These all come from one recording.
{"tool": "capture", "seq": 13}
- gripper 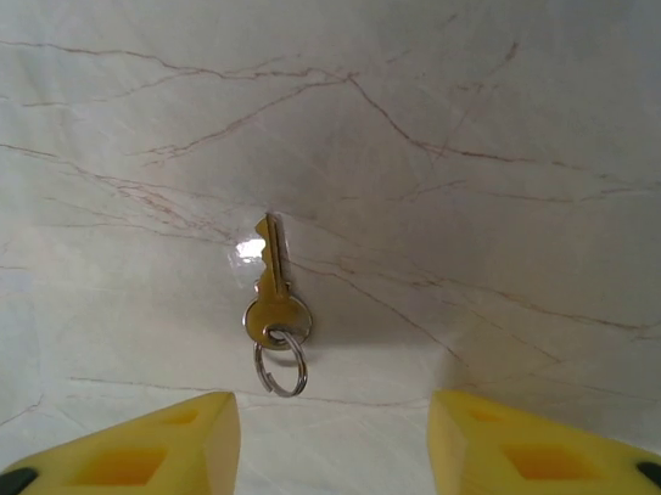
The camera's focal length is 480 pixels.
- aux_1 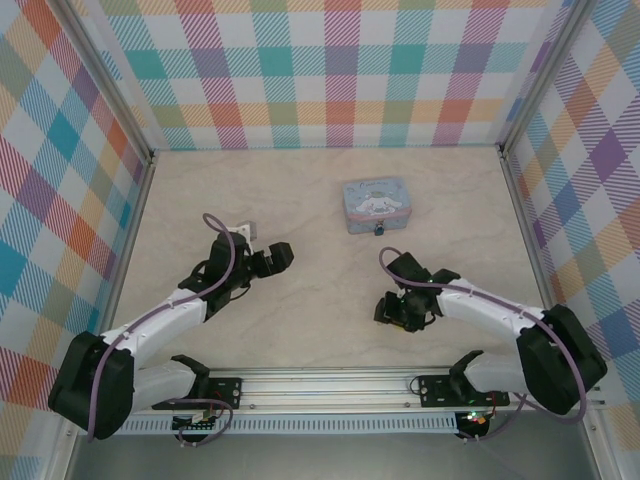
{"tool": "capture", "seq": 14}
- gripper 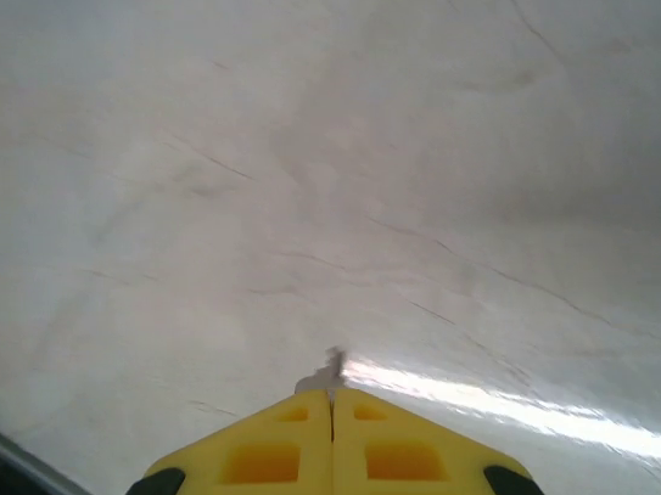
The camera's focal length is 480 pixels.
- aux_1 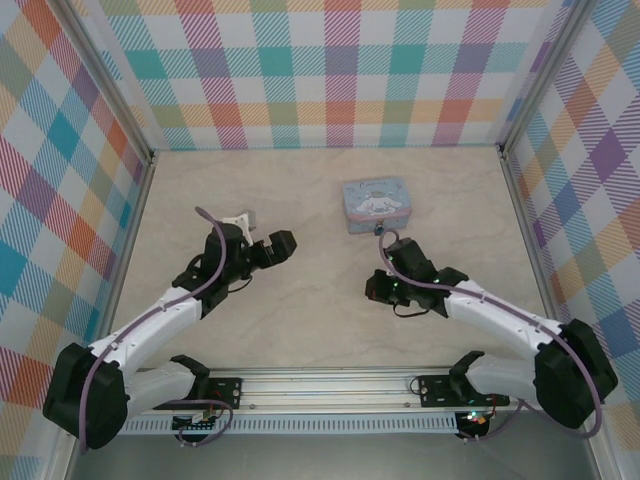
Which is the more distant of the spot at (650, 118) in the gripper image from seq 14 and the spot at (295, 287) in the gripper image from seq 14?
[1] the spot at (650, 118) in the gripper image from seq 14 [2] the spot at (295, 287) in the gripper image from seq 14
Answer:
2
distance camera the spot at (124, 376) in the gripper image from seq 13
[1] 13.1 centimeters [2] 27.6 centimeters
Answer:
1
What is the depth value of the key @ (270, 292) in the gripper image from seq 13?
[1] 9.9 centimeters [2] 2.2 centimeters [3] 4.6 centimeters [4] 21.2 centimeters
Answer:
1
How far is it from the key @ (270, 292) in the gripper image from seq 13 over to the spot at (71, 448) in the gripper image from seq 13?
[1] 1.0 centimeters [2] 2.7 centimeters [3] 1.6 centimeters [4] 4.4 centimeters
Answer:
4
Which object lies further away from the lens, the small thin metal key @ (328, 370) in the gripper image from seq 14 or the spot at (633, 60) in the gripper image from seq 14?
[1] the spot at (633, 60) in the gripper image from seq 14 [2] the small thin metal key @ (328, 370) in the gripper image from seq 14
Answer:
2
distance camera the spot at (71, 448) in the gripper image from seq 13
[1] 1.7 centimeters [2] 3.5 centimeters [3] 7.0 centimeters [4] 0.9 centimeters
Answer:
3
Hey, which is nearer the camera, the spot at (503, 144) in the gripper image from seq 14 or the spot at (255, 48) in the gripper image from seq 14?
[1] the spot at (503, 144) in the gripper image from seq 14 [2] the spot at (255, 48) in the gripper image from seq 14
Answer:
1
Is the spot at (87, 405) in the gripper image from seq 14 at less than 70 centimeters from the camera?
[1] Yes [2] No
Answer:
1
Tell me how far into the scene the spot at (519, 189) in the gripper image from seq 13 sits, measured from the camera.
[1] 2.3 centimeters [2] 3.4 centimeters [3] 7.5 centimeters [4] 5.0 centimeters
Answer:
3
